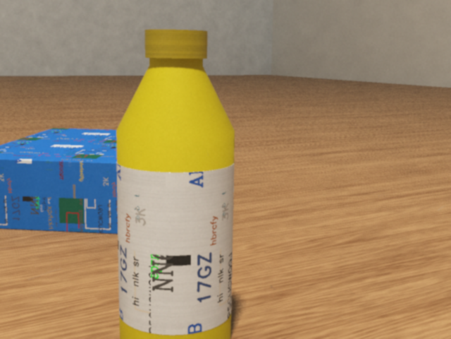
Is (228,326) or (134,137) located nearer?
(134,137)

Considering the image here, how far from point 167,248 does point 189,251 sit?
0.01 metres

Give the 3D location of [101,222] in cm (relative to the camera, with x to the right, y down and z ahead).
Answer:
(-10.2, 4.3, 49.7)

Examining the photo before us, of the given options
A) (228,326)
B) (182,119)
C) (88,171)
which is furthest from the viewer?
(88,171)

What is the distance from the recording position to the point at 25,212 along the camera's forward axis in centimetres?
50.2

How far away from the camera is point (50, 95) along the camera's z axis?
77.42 inches

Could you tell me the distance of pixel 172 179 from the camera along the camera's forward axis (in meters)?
0.28

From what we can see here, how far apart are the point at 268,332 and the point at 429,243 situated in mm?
216

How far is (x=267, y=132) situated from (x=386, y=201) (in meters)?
0.55

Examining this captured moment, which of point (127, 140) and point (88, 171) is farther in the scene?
point (88, 171)

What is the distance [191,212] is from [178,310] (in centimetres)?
4.8

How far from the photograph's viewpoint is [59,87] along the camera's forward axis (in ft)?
7.92

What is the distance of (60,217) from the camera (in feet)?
1.64

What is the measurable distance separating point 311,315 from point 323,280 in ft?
0.19

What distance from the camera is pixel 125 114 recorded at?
29.1 cm

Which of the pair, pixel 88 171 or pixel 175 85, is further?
pixel 88 171

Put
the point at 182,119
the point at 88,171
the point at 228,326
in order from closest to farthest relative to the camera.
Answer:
the point at 182,119 < the point at 228,326 < the point at 88,171

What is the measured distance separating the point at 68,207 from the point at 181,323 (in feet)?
0.78

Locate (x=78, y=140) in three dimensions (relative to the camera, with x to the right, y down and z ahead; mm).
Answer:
(-145, -28, 598)

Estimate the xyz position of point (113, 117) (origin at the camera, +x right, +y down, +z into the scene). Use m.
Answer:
(-0.250, -0.116, 1.361)

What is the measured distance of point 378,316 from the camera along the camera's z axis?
35.0 cm

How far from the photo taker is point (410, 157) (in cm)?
89.6

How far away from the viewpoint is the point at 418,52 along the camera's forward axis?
3.07 metres
